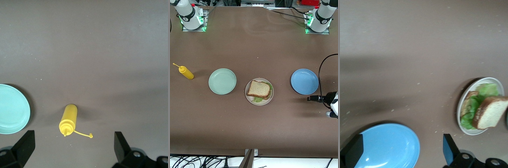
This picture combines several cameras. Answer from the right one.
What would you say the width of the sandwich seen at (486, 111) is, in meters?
0.117 meters

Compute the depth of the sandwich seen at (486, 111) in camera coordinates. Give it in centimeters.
35.8 centimeters

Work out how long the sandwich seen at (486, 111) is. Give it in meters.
0.167 meters

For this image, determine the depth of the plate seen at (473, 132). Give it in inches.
17.9 inches

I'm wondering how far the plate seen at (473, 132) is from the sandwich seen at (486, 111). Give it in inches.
5.2 inches

